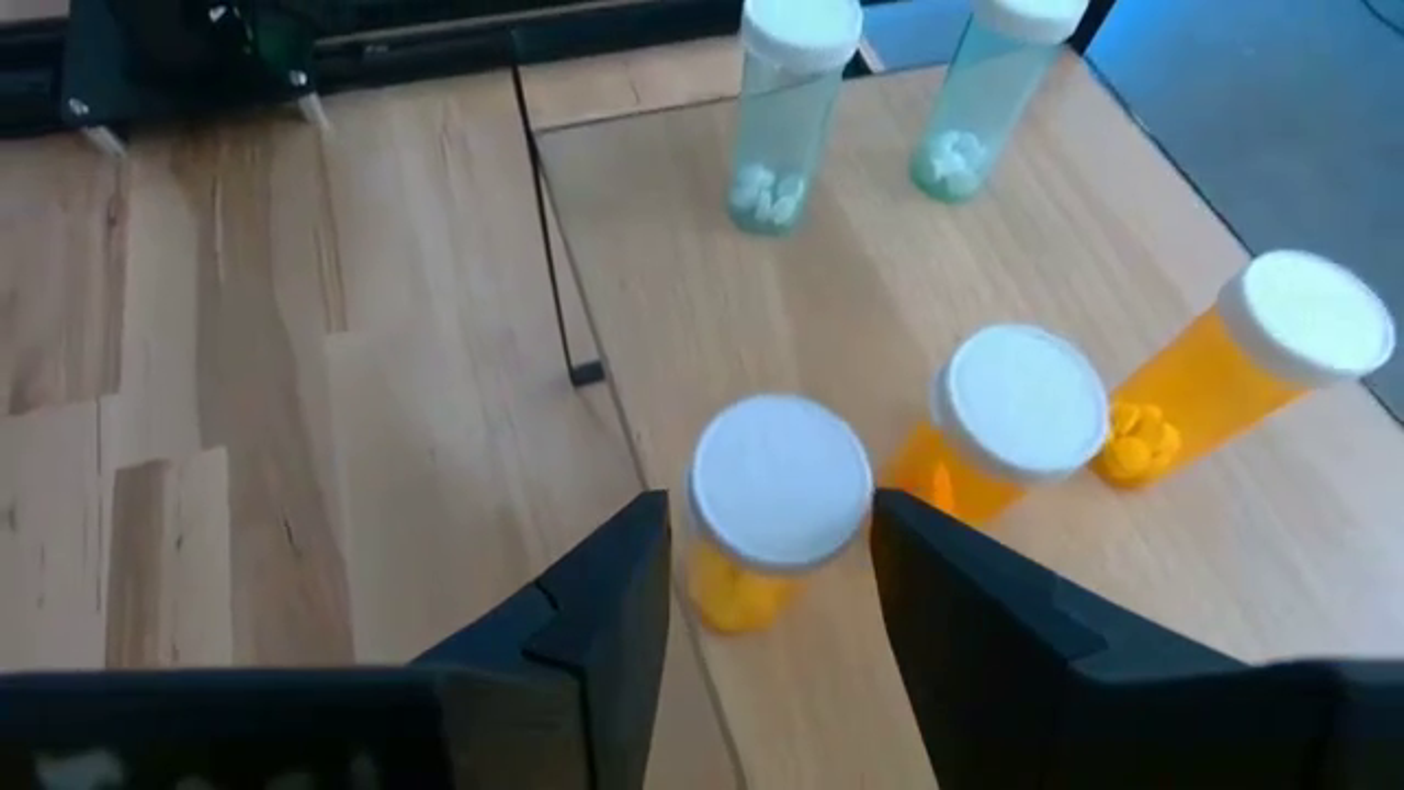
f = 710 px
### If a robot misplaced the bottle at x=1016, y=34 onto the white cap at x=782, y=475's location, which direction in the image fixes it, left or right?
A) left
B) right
B) right

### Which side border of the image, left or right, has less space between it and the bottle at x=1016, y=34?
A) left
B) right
B) right

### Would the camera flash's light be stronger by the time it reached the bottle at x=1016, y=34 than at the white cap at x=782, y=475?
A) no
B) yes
A) no

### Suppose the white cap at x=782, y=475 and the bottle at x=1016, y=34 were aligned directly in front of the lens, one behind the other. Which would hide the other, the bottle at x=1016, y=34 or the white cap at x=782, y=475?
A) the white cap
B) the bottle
A) the white cap

